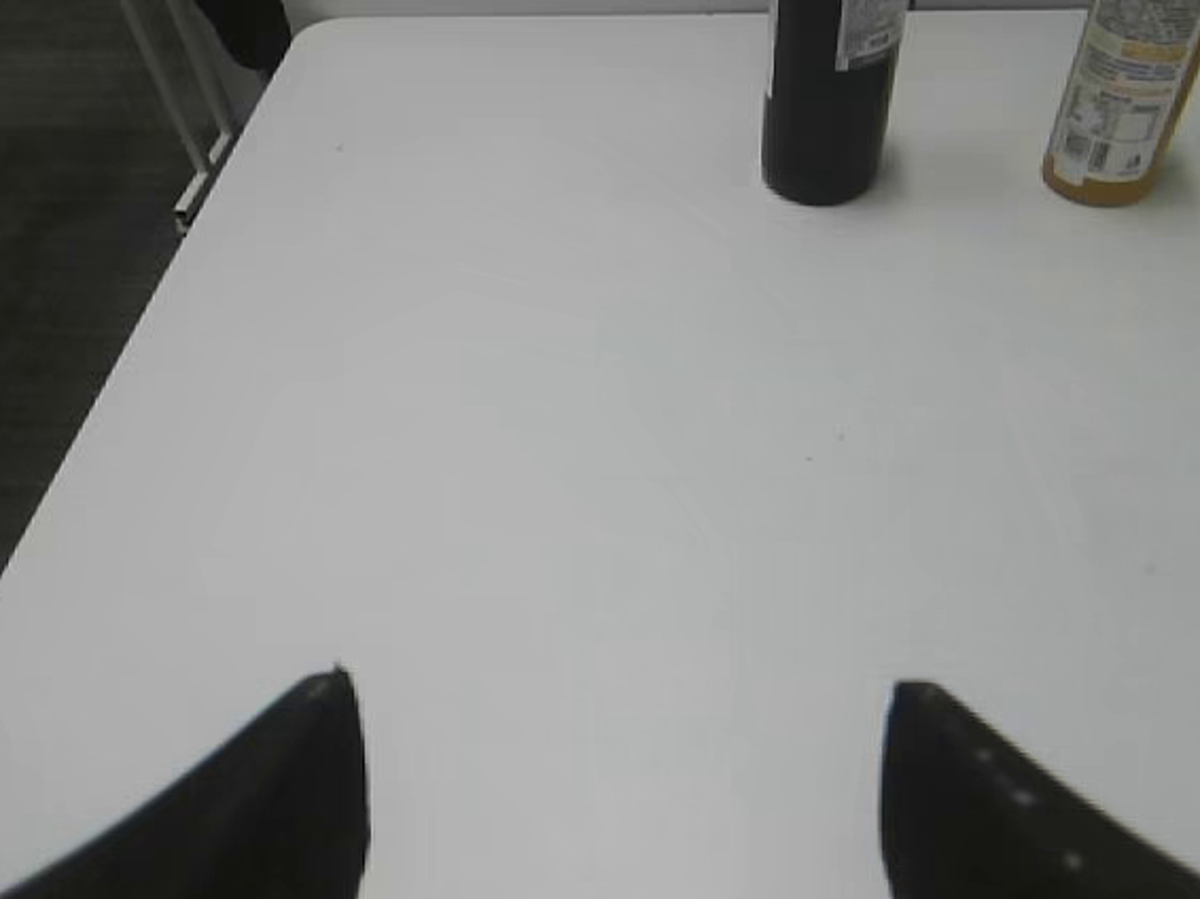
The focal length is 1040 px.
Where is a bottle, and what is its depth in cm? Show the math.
Position in the image: (1139, 54)
Edge pixels: (1071, 70), (1179, 112)
Apparent size = sqrt((1179 - 1071)^2 + (112 - 70)^2) = 116 px
Actual size: about 5.0 cm
Distance = focal length * actual size / apparent size = 1040 * 5.0 / 116 = 44.8 cm
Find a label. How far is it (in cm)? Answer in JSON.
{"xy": [876, 41], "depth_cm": 45.8}
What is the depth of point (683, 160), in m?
0.561
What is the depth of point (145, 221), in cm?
177.9
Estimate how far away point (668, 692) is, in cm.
36.3
